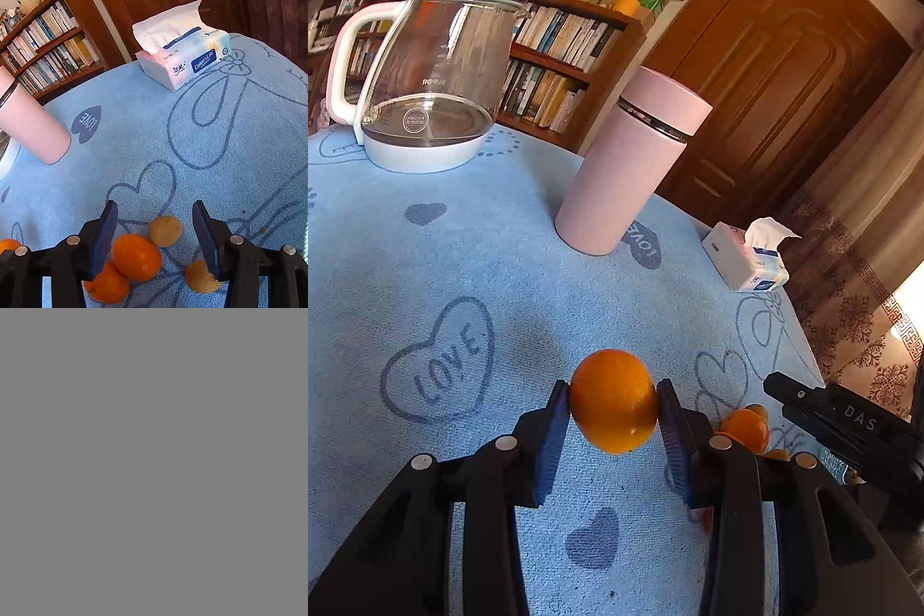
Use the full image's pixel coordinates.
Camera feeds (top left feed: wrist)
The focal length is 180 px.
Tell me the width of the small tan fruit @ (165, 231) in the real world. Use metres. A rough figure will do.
0.03
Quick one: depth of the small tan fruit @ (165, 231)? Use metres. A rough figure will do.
0.13
